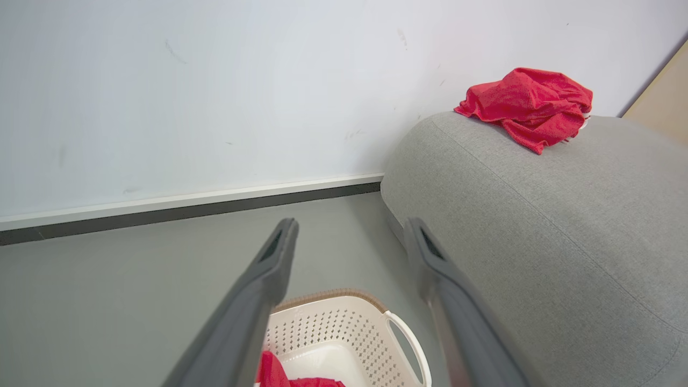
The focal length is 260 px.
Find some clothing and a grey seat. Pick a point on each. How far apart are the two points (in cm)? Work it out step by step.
Clothing: pixel (534, 102), depth ≈ 43.9 cm
Grey seat: pixel (557, 224), depth ≈ 35.9 cm
Difference across the image ≈ 20.4 cm
Depth difference = 43.9 − 35.9 = 8.0 cm
Straight-line distance = √(difference across the image² + depth difference²) = √(20.4² + 8.0²) = 21.9 cm
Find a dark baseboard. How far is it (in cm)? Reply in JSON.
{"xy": [61, 231], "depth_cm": 52.0}
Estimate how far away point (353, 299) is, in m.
0.419
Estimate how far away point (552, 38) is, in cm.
71.0
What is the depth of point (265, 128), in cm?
56.2
